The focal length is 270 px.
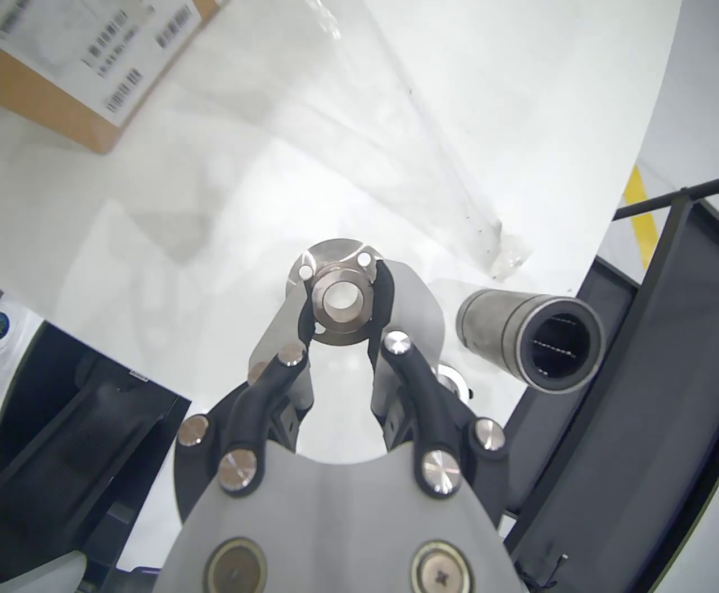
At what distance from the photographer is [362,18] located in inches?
7.41

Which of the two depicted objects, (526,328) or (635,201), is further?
(635,201)

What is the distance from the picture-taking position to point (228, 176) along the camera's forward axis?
7.58 inches

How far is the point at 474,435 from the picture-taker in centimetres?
6.7

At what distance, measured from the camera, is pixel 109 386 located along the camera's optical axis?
1.625ft

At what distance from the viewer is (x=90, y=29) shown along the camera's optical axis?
12.8 cm

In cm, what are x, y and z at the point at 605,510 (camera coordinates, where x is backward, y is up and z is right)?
(-41.9, -39.5, 45.8)

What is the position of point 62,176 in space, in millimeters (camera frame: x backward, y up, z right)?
(-189, 86, -219)

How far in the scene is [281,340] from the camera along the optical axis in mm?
93

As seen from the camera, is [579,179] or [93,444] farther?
[93,444]

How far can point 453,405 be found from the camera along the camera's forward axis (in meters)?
0.076

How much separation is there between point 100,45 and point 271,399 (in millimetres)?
222

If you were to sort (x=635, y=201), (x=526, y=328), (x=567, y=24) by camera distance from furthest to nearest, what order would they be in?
(x=635, y=201)
(x=567, y=24)
(x=526, y=328)

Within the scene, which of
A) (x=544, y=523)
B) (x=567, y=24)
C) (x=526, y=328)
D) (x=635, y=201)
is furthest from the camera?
(x=635, y=201)

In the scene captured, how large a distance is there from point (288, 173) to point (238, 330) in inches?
4.73

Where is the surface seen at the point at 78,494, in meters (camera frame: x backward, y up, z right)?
(-0.407, -0.349, -0.456)

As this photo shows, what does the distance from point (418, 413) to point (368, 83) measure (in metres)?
0.219

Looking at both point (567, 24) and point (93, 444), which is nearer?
point (567, 24)

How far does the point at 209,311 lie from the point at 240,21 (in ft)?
0.716

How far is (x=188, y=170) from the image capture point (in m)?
0.192

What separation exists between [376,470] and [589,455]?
0.578 metres

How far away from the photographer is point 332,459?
20.5 centimetres

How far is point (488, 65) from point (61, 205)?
0.343 meters
